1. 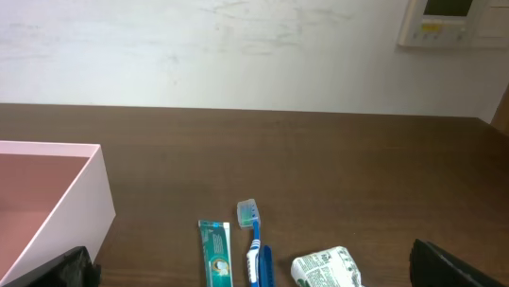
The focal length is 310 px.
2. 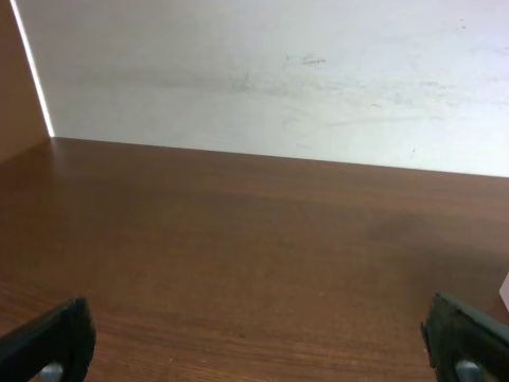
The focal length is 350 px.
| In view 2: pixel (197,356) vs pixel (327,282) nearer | Pixel (197,356) |
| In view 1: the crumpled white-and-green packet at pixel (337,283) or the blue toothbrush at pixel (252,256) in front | The crumpled white-and-green packet |
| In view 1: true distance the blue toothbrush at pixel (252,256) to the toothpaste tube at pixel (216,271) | 41 mm |
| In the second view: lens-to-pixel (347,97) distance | 574 mm |
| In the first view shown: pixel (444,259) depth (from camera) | 80 mm |
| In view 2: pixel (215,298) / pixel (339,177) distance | 324 mm |
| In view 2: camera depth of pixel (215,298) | 335 mm |
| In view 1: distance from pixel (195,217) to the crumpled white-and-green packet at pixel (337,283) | 167 mm |
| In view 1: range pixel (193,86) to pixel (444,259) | 561 mm |
